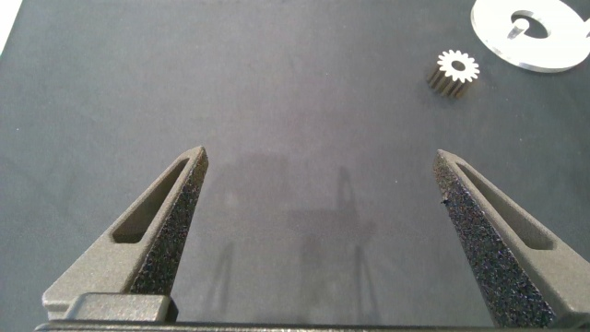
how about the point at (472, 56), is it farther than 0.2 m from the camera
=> yes
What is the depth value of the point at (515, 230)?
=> roughly 0.088 m
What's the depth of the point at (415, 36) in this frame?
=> roughly 0.344 m
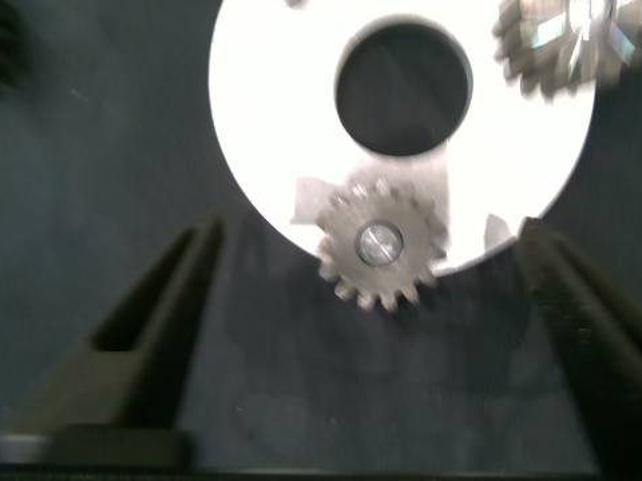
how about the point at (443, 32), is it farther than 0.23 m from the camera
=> no
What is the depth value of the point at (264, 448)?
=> roughly 0.186 m
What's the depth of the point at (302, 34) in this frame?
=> roughly 0.155 m
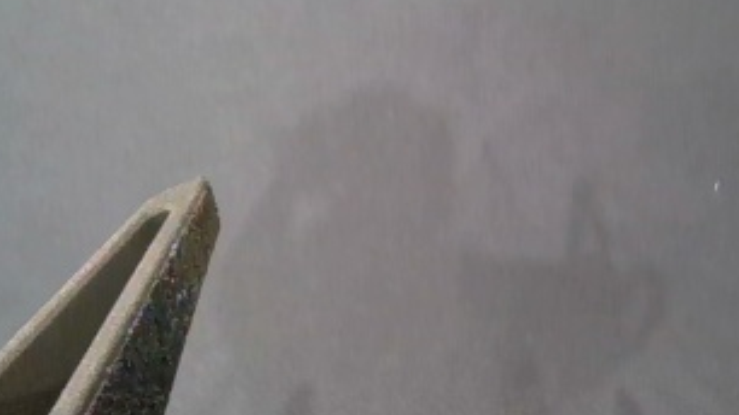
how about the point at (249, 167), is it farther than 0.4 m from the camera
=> no
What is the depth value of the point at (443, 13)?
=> roughly 0.291 m
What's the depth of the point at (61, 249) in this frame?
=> roughly 0.268 m
